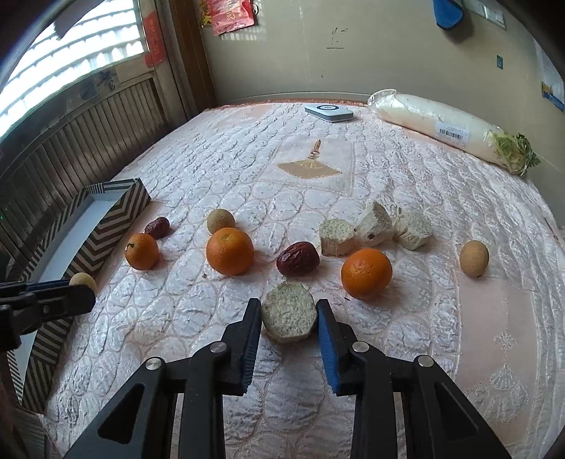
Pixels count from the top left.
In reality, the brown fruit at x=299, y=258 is 3 centimeters wide.
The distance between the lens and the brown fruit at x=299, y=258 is 14 centimeters.
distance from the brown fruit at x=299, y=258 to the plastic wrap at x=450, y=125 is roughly 33 centimeters
